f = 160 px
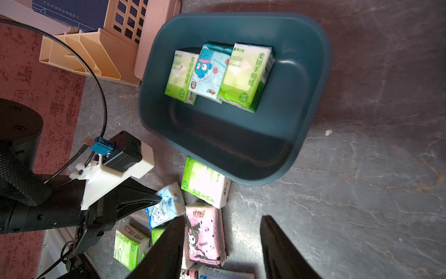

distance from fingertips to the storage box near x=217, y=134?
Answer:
~16.3 centimetres.
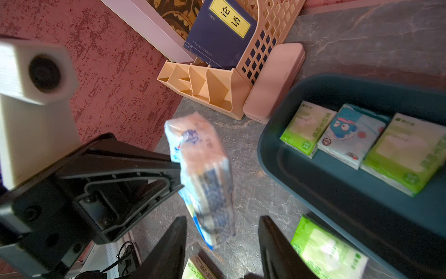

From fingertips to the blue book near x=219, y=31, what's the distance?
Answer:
~36.2 centimetres.
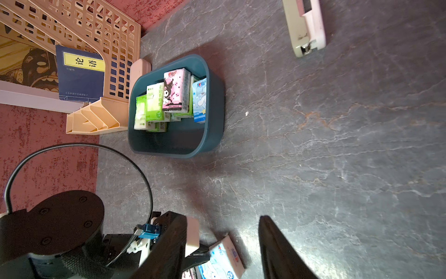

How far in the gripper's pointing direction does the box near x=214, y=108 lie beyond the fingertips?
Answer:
~18.2 centimetres.
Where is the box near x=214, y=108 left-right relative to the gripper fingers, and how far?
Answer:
Left 1.2 centimetres.
